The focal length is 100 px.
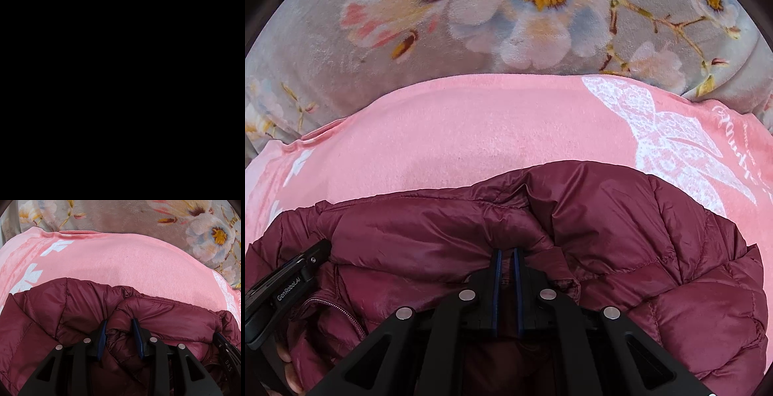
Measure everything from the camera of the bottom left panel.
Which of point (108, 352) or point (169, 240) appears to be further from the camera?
point (169, 240)

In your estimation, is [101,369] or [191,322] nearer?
[101,369]

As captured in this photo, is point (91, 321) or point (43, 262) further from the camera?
point (43, 262)

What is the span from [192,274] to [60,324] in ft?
0.869

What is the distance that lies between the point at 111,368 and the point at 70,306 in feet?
0.272

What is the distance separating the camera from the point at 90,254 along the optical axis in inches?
7.01

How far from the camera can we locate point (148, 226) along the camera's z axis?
20.4 centimetres

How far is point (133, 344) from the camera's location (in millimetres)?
92

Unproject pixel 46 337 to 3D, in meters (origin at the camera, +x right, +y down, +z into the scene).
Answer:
(-0.086, 0.046, 0.081)

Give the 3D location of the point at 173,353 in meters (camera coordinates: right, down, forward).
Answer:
(0.044, 0.046, 0.062)

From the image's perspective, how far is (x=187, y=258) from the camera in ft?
0.708

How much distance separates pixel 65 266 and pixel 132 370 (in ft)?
0.672

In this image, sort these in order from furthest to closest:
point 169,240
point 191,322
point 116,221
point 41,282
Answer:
point 169,240 > point 116,221 > point 41,282 > point 191,322

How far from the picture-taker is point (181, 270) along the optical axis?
6.64 inches

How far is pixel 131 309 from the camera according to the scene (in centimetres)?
10.9

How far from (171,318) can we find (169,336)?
0.98 inches

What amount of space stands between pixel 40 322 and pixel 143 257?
201mm

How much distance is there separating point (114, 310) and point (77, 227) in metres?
0.312

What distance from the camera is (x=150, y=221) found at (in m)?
0.186

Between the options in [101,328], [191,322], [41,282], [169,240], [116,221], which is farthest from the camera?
[169,240]

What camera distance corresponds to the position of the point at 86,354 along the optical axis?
0.198 ft

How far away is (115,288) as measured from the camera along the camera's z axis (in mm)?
123

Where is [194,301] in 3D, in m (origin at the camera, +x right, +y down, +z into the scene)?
(0.132, 0.007, 0.133)
